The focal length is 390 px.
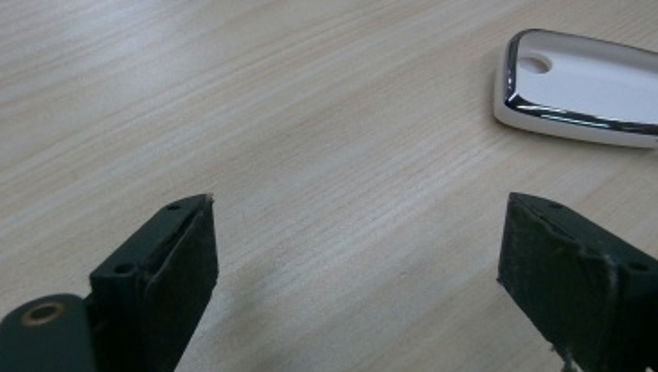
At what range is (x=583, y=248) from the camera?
68 millimetres

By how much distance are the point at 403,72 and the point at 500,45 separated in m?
0.045

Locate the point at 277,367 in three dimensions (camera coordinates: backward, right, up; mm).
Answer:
(-107, -14, -50)

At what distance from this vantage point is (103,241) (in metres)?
0.124

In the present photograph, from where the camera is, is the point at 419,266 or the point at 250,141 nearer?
the point at 419,266

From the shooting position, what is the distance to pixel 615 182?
5.25 inches

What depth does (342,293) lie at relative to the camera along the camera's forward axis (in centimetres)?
11.6

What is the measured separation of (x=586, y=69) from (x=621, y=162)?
0.117 ft

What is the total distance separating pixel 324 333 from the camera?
0.364ft

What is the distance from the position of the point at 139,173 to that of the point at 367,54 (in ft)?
0.328

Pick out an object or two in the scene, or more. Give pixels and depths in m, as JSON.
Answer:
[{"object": "key fob", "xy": [592, 87], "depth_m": 0.137}]

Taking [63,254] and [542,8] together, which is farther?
[542,8]

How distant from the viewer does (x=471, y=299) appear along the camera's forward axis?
115mm

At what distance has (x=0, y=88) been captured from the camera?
0.155 m

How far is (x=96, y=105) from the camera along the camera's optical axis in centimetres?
15.1

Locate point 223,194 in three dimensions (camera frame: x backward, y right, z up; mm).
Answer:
(-132, -36, -3)

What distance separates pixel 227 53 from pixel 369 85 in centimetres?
6.1

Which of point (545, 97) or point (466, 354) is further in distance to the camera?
point (545, 97)
